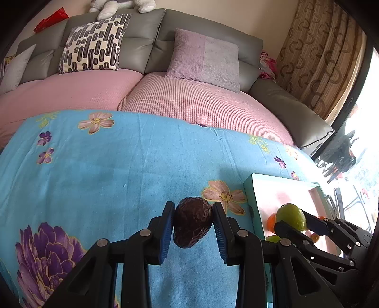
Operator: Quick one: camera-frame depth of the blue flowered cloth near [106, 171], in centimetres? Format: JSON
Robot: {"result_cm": 20.3}
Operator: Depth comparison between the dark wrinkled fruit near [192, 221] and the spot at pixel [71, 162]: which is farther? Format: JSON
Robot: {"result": "spot at pixel [71, 162]"}
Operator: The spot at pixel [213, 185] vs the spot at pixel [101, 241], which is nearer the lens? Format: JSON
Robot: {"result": "spot at pixel [101, 241]"}
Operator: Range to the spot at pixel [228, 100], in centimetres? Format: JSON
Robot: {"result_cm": 54.5}
